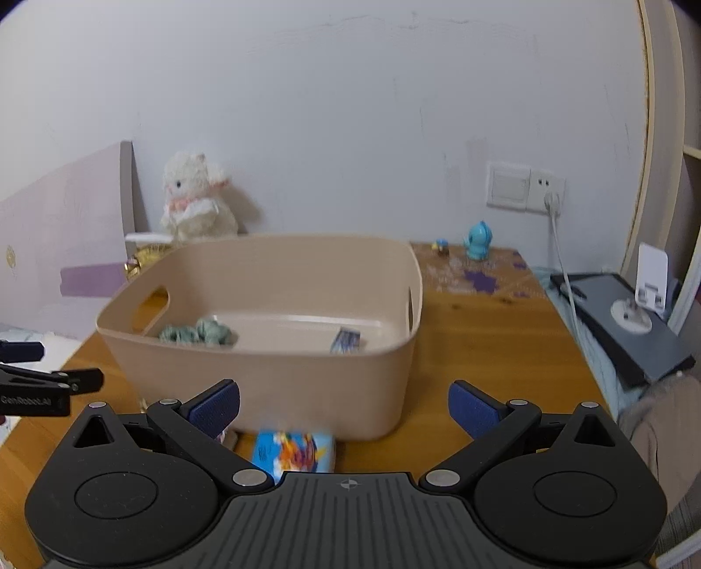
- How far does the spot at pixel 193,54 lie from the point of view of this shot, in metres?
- 0.474 m.
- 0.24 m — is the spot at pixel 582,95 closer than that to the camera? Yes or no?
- No.
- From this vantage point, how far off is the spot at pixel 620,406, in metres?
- 0.352 m.
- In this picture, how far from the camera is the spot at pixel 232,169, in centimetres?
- 61.5 cm.
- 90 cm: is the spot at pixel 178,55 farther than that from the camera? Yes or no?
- No.
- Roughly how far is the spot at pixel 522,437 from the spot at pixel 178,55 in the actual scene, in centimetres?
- 80.9 cm.
